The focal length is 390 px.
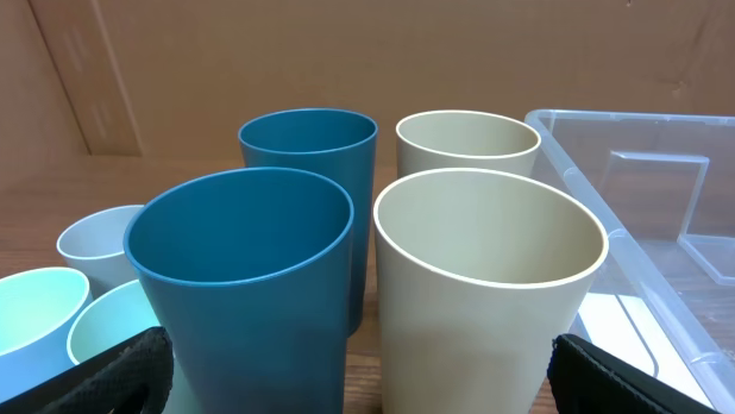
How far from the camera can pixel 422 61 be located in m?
0.542

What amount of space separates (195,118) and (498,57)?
46.6cm

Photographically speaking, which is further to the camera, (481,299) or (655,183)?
(655,183)

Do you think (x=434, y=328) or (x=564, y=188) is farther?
(x=564, y=188)

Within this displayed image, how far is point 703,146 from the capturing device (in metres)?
0.405

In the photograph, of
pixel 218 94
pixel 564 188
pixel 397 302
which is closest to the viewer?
pixel 397 302

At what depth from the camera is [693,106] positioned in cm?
54.1

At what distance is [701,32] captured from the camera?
49.8 centimetres

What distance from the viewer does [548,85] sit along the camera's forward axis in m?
0.543

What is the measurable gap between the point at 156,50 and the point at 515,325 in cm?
62.7

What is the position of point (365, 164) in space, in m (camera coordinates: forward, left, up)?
(0.243, 0.001, 0.026)

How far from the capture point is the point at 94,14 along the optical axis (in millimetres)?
550

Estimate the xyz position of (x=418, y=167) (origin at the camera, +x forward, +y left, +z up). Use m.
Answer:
(0.233, -0.030, 0.024)

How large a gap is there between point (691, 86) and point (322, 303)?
63.1 centimetres

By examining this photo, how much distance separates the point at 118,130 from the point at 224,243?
0.573 meters

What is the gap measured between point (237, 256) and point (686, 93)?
634mm

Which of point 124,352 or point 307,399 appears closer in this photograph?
point 124,352

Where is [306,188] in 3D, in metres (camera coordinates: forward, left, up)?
(0.194, 0.031, 0.009)

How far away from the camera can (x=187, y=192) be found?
7.21 inches

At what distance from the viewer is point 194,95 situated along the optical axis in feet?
1.953

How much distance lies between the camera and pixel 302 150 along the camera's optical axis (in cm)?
29.7

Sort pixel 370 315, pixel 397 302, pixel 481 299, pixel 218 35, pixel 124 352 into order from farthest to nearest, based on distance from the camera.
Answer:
pixel 218 35 → pixel 370 315 → pixel 397 302 → pixel 481 299 → pixel 124 352

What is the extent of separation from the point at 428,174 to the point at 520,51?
42.3 centimetres
